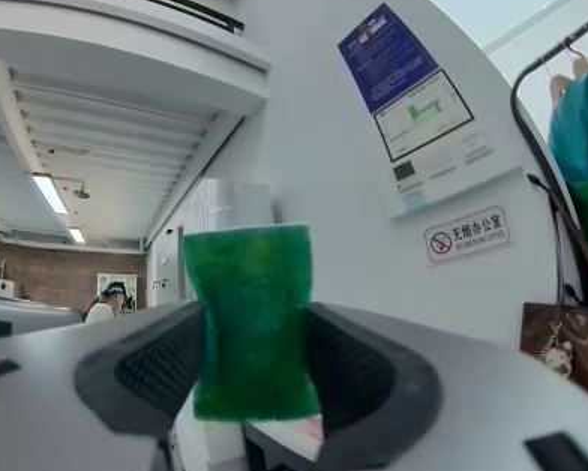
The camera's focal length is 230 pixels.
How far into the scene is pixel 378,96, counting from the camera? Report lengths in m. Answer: roughly 0.765 m
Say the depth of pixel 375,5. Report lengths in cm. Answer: roughly 70.0 cm
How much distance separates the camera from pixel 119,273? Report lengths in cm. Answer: roughly 504.1 cm
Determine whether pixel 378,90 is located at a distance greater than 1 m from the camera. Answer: no
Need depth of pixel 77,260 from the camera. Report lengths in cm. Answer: roughly 433.3 cm
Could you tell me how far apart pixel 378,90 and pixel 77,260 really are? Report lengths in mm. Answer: roughly 7008 mm
